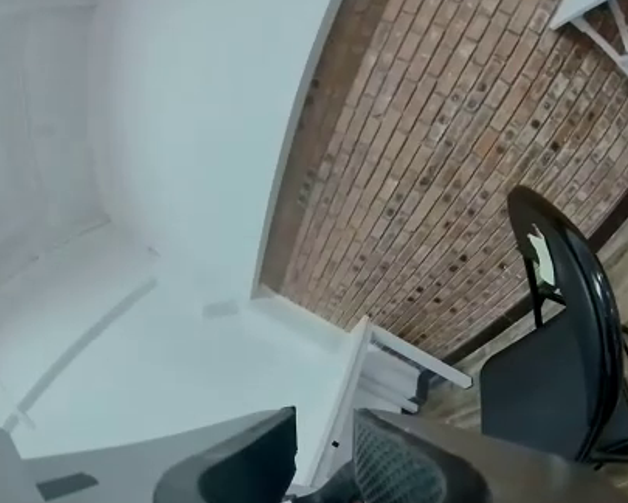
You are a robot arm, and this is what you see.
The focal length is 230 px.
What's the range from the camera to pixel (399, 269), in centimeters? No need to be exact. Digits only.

114

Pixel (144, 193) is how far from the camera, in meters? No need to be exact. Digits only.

1.43

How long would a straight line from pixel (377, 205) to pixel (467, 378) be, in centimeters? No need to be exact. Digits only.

105

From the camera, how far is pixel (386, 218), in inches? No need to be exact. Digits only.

41

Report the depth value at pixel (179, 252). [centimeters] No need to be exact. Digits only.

158

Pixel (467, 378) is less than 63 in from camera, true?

yes

